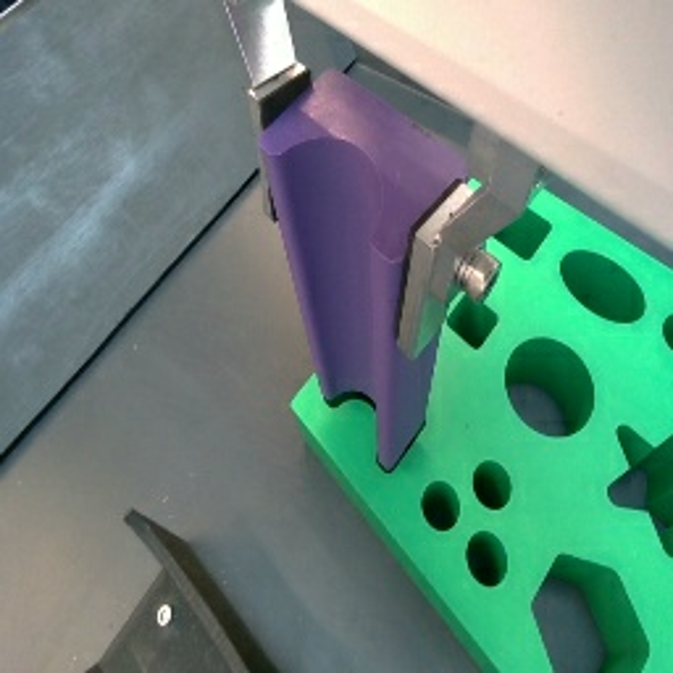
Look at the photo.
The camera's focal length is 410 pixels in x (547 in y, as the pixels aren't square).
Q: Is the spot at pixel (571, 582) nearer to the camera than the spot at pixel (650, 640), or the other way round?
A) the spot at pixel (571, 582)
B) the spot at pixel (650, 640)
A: B
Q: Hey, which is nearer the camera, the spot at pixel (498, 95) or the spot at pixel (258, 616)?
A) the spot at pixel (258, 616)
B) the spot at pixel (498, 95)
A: B
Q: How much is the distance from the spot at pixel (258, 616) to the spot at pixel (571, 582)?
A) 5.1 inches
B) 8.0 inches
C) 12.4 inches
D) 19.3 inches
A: B
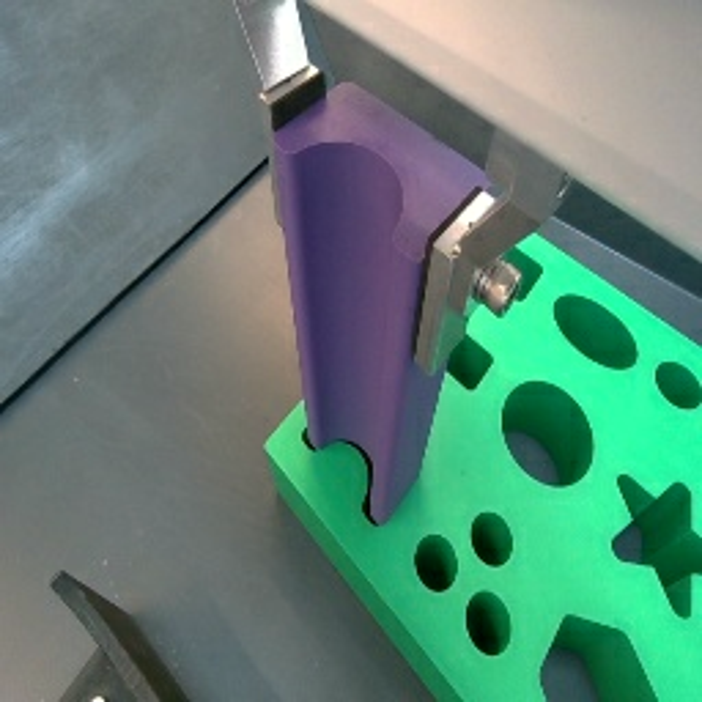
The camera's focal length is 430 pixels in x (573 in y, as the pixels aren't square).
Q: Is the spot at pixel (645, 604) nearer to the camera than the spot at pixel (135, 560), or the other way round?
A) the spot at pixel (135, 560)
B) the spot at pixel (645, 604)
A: B
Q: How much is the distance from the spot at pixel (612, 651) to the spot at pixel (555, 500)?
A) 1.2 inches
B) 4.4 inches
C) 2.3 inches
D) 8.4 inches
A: C
